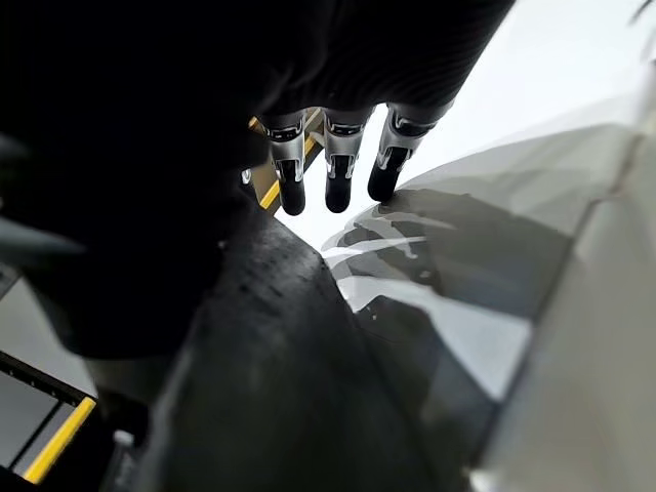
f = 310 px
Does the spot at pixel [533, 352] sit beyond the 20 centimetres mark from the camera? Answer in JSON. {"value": false}
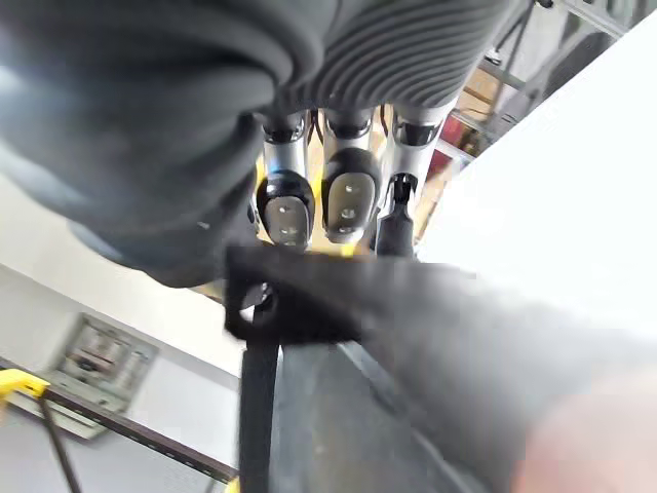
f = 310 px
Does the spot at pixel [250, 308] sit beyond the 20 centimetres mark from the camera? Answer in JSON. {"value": false}
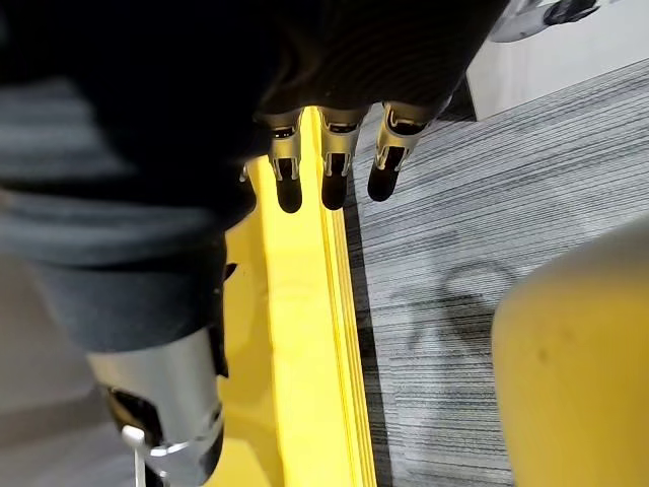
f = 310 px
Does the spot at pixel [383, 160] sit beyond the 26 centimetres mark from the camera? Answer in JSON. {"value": false}
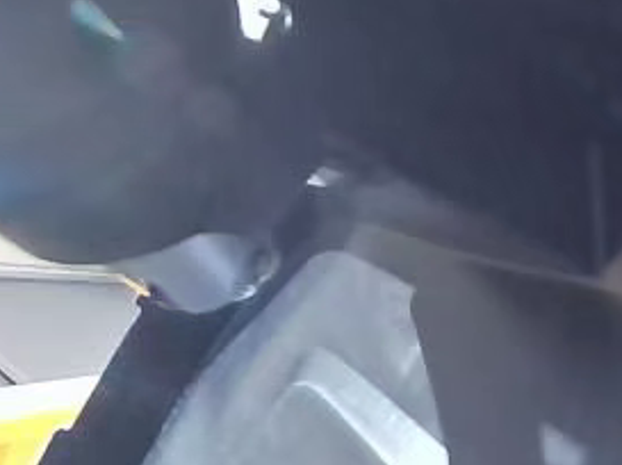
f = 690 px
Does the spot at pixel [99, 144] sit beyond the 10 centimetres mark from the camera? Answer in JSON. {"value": false}
